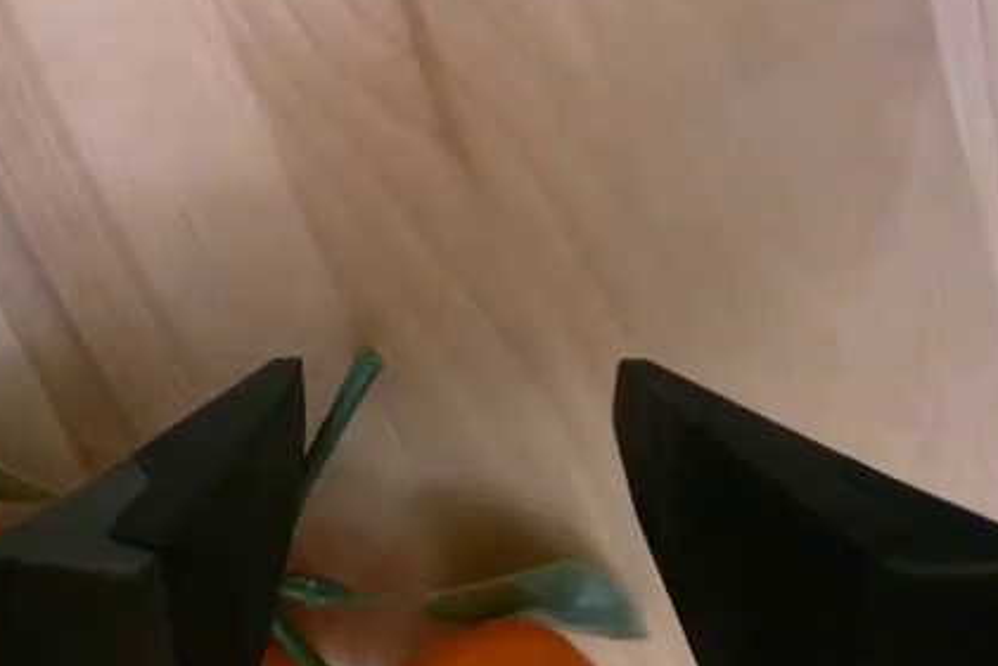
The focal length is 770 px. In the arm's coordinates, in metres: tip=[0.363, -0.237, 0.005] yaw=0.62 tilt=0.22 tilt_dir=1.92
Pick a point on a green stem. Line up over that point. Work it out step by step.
Green stem: pixel (328, 425)
Spot straight below the gripper: (453, 390)
Offset right in the picture: about -0.019 m
Offset up in the picture: about -0.005 m
Picture right, in the arm's axes = (cos(yaw), sin(yaw)) = (cos(0.62), sin(0.62)) = (0.814, 0.581)
Picture up, in the arm's axes = (-sin(yaw), cos(yaw)) = (-0.581, 0.814)
Move = offset right * picture right + offset up * picture up = -0.019 * (0.814, 0.581) + (-0.005) * (-0.581, 0.814) = (-0.013, -0.015) m
New position = tip + move = (0.363, -0.237) + (-0.013, -0.015) = (0.350, -0.252) m
Distance to move = sqrt((-0.013)^2 + (-0.015)^2) = 0.01985 m
Lined up before the move (within 0.02 m)? 0.01985 < 0.02, so yes
